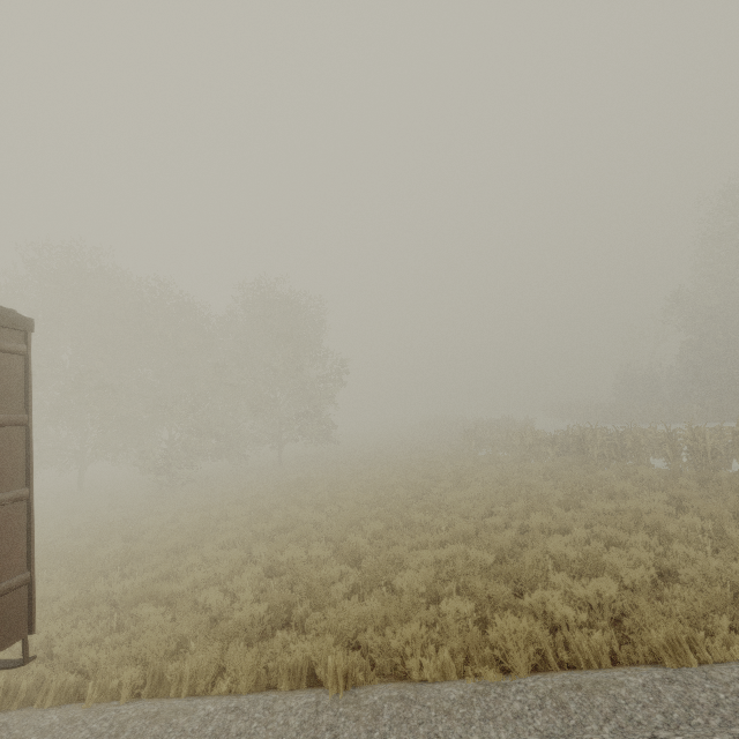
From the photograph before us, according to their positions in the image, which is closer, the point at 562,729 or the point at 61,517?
the point at 562,729

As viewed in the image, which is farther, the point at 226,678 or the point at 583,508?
the point at 583,508

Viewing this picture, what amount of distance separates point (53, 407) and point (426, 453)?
23411 mm

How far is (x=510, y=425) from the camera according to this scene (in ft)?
95.1

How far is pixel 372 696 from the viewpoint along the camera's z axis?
14.4ft

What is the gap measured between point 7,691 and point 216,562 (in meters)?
4.51

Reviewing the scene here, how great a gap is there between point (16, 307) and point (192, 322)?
1061cm

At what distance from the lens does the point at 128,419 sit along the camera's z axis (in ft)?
75.7

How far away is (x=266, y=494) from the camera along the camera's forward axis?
1831cm

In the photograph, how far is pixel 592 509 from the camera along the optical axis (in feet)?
32.9

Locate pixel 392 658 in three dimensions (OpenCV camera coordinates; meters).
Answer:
(0.31, 3.98, 5.08)

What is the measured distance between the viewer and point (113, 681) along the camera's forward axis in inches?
212

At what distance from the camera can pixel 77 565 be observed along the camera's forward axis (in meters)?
10.2

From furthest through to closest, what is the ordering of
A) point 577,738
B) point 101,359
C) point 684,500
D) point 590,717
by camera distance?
point 101,359 > point 684,500 > point 590,717 > point 577,738

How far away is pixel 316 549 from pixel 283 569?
4.46 feet

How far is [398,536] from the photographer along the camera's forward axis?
34.1 ft

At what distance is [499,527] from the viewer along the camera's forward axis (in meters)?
10.0

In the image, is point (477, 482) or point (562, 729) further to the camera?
point (477, 482)

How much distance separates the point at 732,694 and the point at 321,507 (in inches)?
471

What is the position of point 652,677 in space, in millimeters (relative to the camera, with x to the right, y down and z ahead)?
(3219, 3494, 4195)

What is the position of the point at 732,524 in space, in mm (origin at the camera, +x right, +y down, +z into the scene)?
(7740, 3310, 7875)

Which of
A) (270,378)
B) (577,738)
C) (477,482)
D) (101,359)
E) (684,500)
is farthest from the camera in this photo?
(270,378)

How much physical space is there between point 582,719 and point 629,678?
36.7 inches
